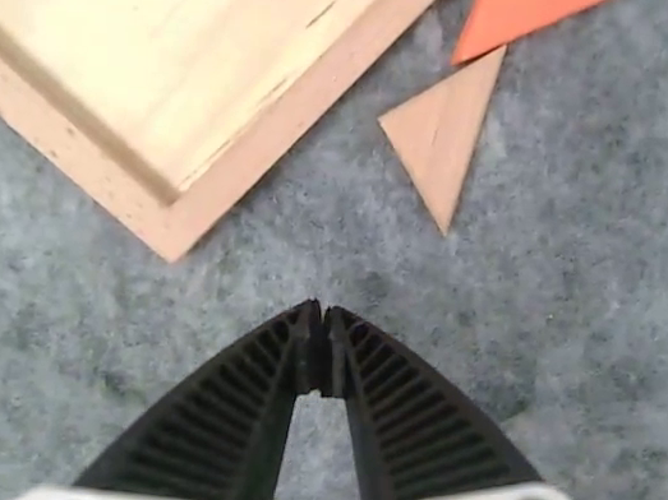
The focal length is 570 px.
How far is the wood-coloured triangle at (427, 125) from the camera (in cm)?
14.4
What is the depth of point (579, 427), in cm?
16.8
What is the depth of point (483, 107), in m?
0.145
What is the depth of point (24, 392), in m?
0.143
